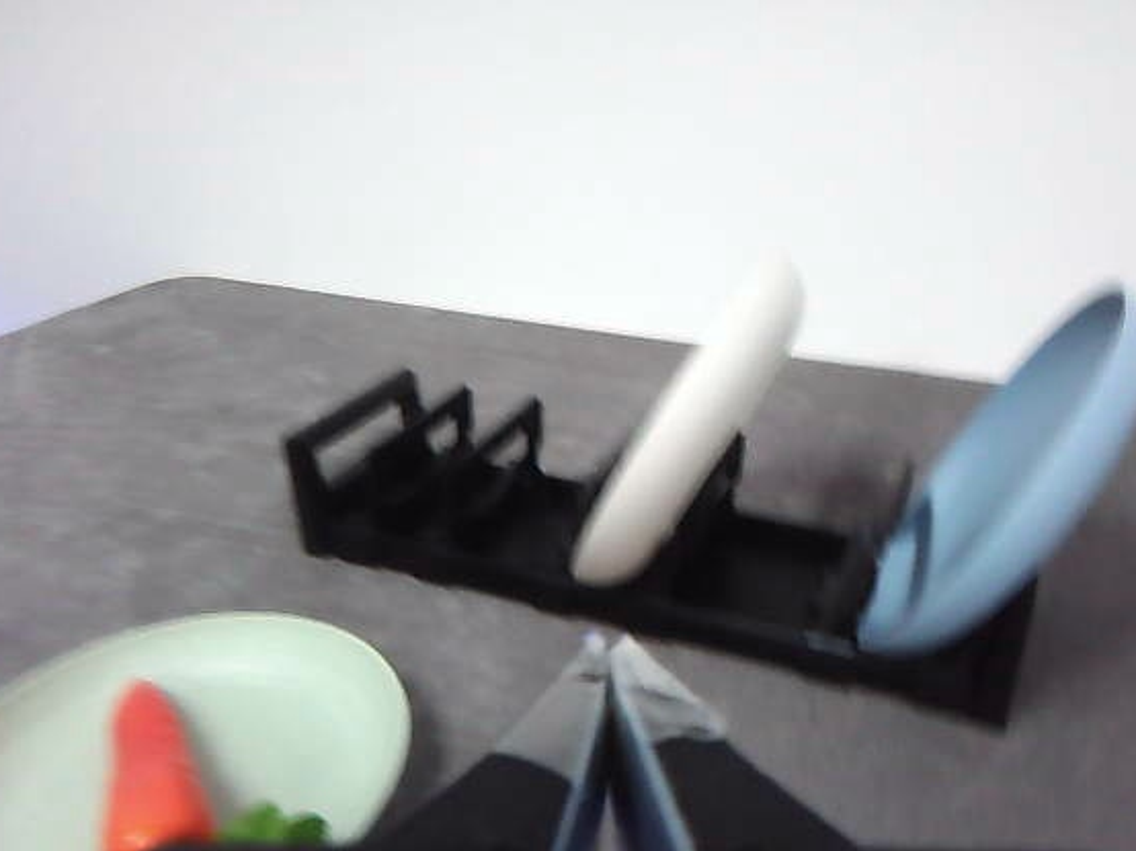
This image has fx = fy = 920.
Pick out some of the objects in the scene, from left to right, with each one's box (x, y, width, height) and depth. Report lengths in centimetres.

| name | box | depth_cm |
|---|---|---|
| black dish rack | [285, 369, 751, 357] | 57.8 |
| white plate | [572, 260, 232, 326] | 39.1 |

